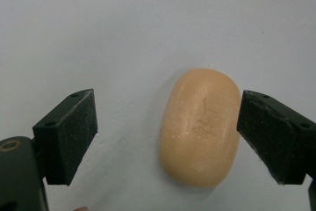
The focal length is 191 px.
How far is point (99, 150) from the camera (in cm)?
15.3
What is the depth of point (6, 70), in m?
0.167
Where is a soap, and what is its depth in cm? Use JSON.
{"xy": [200, 128], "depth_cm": 13.4}
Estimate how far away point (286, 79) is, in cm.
18.2
